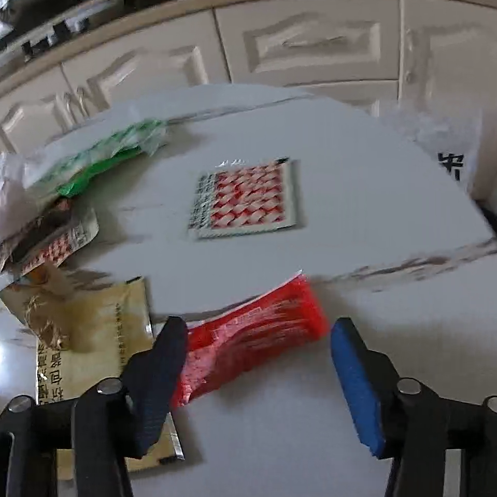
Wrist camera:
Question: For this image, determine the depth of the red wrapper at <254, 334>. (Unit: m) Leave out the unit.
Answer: 0.134

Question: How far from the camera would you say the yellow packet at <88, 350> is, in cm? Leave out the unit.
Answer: 15.4

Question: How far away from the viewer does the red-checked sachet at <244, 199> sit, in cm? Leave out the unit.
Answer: 21.5

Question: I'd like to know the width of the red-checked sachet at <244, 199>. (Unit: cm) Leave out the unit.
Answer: 7.1

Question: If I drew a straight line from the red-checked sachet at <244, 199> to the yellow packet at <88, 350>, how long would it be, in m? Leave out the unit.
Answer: 0.138

